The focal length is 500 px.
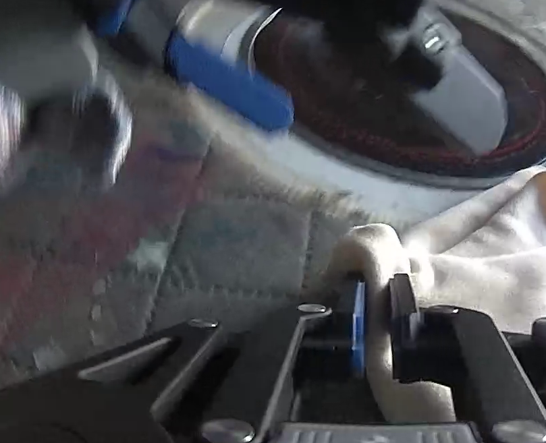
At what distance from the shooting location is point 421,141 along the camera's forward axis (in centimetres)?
27.7

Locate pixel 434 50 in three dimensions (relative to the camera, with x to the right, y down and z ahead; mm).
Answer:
(33, -36, 96)

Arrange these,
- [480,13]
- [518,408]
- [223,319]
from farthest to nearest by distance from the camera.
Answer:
[480,13] → [223,319] → [518,408]

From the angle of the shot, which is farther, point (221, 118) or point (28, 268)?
point (221, 118)

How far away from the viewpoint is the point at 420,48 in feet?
0.311

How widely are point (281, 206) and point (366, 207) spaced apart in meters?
0.041

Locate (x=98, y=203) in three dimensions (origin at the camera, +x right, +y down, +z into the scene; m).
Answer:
(-0.082, -0.007, 0.227)

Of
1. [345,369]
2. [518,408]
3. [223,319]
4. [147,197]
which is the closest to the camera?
[518,408]

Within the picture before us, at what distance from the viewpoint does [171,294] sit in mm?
198

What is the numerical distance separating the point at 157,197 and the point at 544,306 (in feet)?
0.561

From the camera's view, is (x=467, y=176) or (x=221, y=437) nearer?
(x=221, y=437)

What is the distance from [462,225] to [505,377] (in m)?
0.152

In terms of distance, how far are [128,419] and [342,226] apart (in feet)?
0.567

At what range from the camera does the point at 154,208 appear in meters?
0.228

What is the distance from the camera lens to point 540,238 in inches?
7.27

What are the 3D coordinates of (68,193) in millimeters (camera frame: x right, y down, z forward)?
(-100, -11, 229)

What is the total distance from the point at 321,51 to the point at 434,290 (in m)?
0.226

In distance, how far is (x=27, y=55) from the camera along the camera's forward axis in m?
0.101

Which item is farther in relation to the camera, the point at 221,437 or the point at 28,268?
the point at 28,268

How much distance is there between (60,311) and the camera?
189mm

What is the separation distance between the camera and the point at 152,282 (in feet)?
0.662

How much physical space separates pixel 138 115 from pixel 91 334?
0.133 m

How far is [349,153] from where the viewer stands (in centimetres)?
26.6
